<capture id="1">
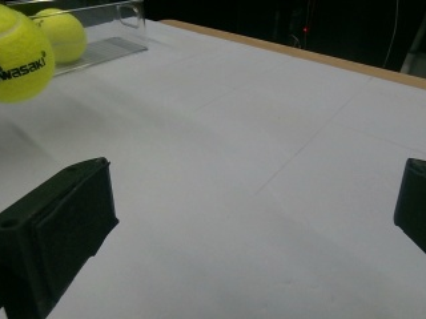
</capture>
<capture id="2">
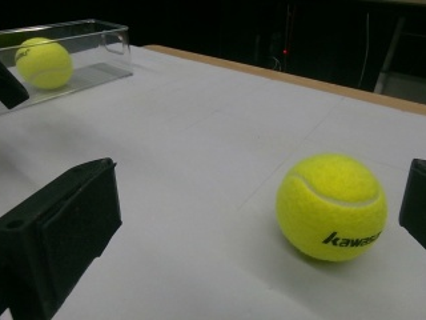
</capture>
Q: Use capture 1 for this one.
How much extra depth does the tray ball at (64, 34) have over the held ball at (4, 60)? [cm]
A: ~17.6 cm
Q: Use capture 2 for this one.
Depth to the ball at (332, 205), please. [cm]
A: ~14.7 cm
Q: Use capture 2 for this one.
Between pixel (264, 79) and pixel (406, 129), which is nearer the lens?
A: pixel (406, 129)
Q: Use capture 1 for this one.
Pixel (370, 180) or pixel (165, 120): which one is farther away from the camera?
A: pixel (165, 120)
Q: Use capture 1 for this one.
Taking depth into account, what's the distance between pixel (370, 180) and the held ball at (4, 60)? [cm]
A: ~26.7 cm
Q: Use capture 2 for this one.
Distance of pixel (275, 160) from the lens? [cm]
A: ~27.7 cm
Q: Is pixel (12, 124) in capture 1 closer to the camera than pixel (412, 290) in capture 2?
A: no
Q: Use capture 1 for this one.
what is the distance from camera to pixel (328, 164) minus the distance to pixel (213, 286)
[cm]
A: ~7.9 cm
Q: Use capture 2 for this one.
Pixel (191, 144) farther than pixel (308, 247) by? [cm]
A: ~14.2 cm
